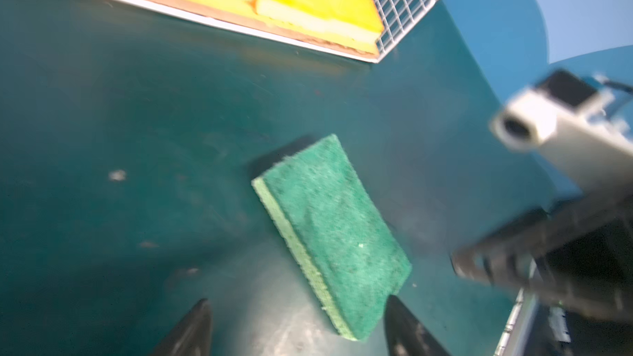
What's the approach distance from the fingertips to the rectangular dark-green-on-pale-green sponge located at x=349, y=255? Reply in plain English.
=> The rectangular dark-green-on-pale-green sponge located at x=349, y=255 lies ahead of the gripper tips, along the gripper axis, by 1.8 in.
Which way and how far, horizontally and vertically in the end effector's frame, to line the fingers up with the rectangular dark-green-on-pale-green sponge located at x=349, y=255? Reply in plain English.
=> In gripper coordinates, pointing the fingers straight at the rectangular dark-green-on-pale-green sponge located at x=349, y=255 calls for a shift of 1.3 in right and 1.2 in down.
